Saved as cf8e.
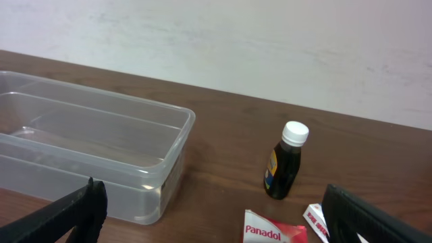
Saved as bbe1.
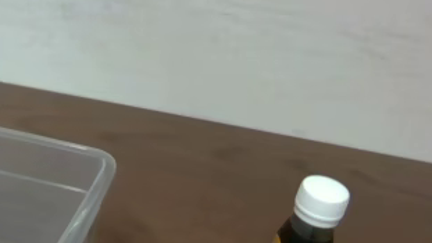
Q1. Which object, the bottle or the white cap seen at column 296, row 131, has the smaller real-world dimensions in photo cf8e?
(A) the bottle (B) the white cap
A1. B

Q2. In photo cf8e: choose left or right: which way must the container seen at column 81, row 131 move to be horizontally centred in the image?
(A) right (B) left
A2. A

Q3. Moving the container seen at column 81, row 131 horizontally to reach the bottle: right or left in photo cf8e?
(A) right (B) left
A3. A

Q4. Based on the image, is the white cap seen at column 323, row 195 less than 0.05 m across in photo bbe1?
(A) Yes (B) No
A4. A

